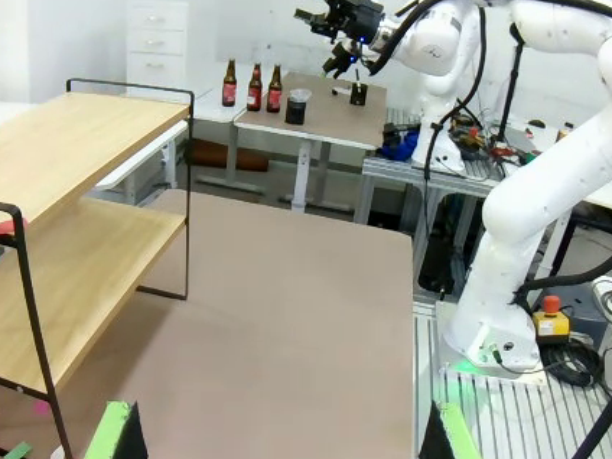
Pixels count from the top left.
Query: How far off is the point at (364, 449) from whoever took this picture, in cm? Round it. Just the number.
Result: 64
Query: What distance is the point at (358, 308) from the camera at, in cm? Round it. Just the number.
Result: 92
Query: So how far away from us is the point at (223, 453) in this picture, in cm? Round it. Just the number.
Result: 61
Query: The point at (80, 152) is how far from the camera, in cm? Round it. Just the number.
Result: 52
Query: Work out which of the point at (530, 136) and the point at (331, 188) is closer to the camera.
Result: point at (530, 136)
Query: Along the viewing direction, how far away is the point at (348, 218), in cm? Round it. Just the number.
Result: 327
